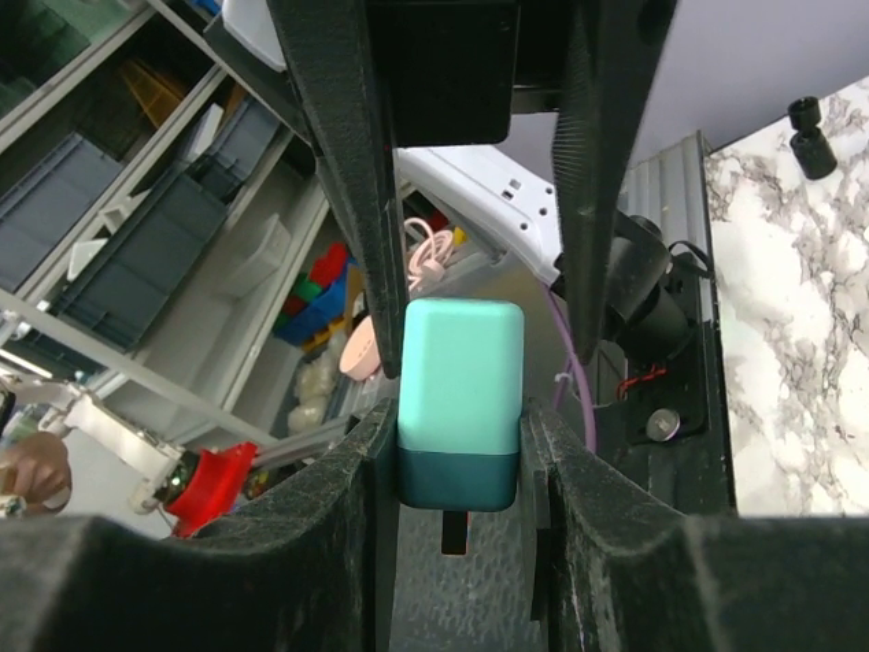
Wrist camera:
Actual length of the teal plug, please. ~1.8in.
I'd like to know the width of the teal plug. ~1.0in.
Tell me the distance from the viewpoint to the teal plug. ~4.9in.
